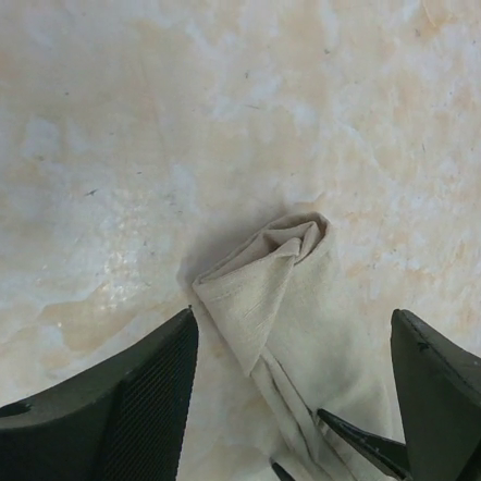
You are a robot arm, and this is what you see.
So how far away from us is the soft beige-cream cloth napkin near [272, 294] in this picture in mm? 255
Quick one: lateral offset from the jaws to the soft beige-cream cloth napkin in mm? 12 to the left
